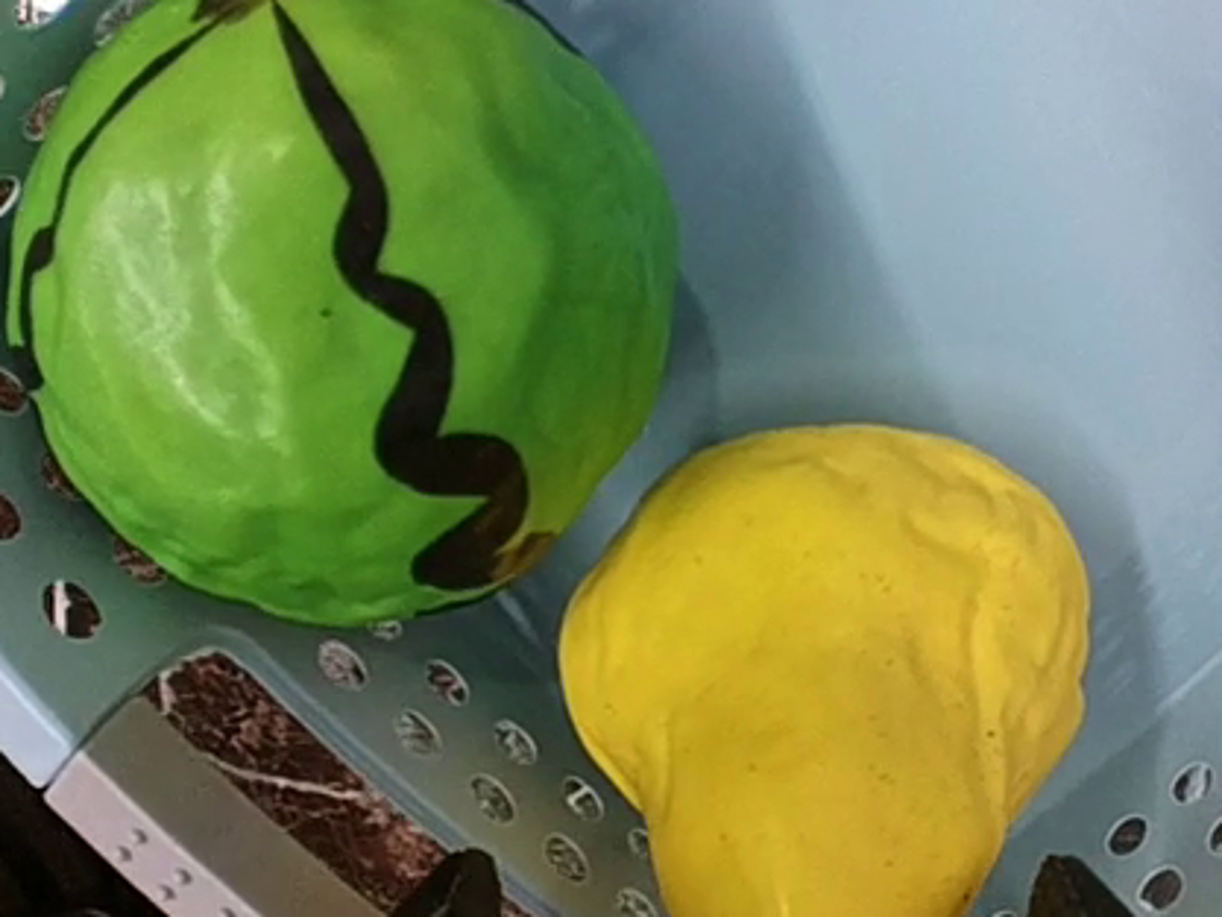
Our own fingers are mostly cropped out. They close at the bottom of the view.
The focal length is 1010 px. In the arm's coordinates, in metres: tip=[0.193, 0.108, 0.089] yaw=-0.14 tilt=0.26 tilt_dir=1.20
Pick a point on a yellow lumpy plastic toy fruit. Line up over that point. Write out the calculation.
Yellow lumpy plastic toy fruit: pixel (824, 648)
Spot straight below the gripper: (764, 909)
Offset right in the image ≈ 0.007 m
Offset up in the image ≈ 0.022 m
Image right, in the arm's axes = (cos(yaw), sin(yaw)) = (cos(-0.14), sin(-0.14)) = (0.990, -0.140)
Image up, in the arm's axes = (-sin(yaw), cos(yaw)) = (0.140, 0.990)
Move = offset right · image right + offset up · image up = 0.007 · (0.990, -0.140) + 0.022 · (0.140, 0.990) = (0.010, 0.021) m
New position = tip + move = (0.193, 0.108) + (0.010, 0.021) = (0.203, 0.129) m
Length of the move = √(0.010² + 0.021²) = 0.023 m
Lined up to begin with (within 0.02 m)? 0.023 ≥ 0.02, so no
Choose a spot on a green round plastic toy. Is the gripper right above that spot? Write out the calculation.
Green round plastic toy: pixel (341, 282)
Spot straight below the gripper: (764, 909)
Offset right in the image ≈ -0.035 m
Offset up in the image ≈ 0.064 m
Image right, in the arm's axes = (cos(yaw), sin(yaw)) = (cos(-0.14), sin(-0.14)) = (0.990, -0.140)
Image up, in the arm's axes = (-sin(yaw), cos(yaw)) = (0.140, 0.990)
Move = offset right · image right + offset up · image up = -0.035 · (0.990, -0.140) + 0.064 · (0.140, 0.990) = (-0.026, 0.068) m
New position = tip + move = (0.193, 0.108) + (-0.026, 0.068) = (0.167, 0.176) m
Length of the move = √((-0.026)² + 0.068²) = 0.073 m
Lined up (within 0.02 m)? 0.073 ≥ 0.02, so no
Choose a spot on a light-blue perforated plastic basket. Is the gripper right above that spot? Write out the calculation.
Light-blue perforated plastic basket: pixel (1176, 98)
Spot straight below the gripper: (764, 909)
Offset right in the image ≈ 0.074 m
Offset up in the image ≈ 0.089 m
Image right, in the arm's axes = (cos(yaw), sin(yaw)) = (cos(-0.14), sin(-0.14)) = (0.990, -0.140)
Image up, in the arm's axes = (-sin(yaw), cos(yaw)) = (0.140, 0.990)
Move = offset right · image right + offset up · image up = 0.074 · (0.990, -0.140) + 0.089 · (0.140, 0.990) = (0.086, 0.078) m
New position = tip + move = (0.193, 0.108) + (0.086, 0.078) = (0.279, 0.186) m
Length of the move = √(0.086² + 0.078²) = 0.116 m
Lined up (within 0.02 m)? 0.116 ≥ 0.02, so no
